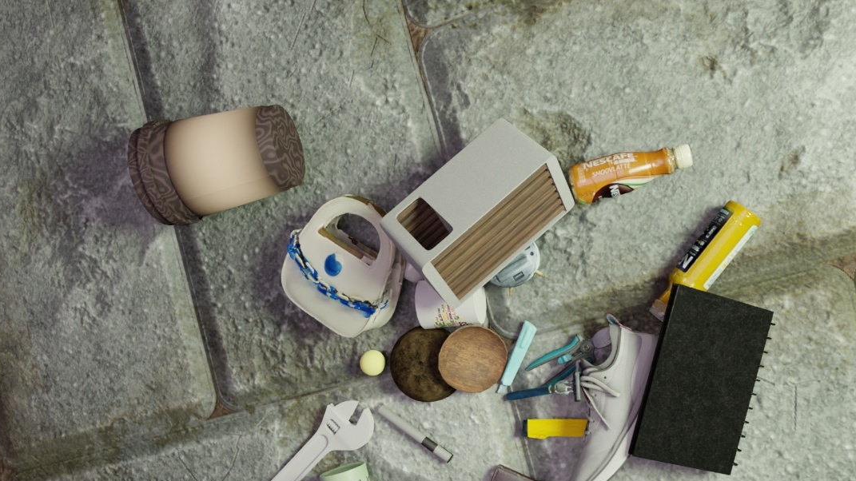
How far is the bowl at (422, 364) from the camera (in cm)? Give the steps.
Edges: (420, 327), (420, 401)
Physical span ≈ 11.5 cm
Span in pixels = 401 - 327 = 74 px
Focal length ≈ 730 px
Distance from the camera = focal length × physical span / span in pixels = 730 × 11.5 / 74 = 113.4 cm
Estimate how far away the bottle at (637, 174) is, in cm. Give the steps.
Edges: (570, 186), (691, 153)
Physical span ≈ 17.7 cm
Span in pixels = √((691 - 570)² + (186 - 153)²) = 125 px
Distance from the camera = focal length × physical span / span in pixels = 730 × 17.7 / 125 = 103.4 cm
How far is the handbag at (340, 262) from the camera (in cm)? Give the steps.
Edges: (346, 194), (346, 337)
Physical span ≈ 21.7 cm
Span in pixels = 337 - 194 = 143 px
Distance from the camera = focal length × physical span / span in pixels = 730 × 21.7 / 143 = 110.8 cm
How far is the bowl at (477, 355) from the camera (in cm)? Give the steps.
Edges: (437, 359), (507, 359)
Physical span ≈ 10.4 cm
Span in pixels = 507 - 437 = 70 px
Distance from the camera = focal length × physical span / span in pixels = 730 × 10.4 / 70 = 108.5 cm
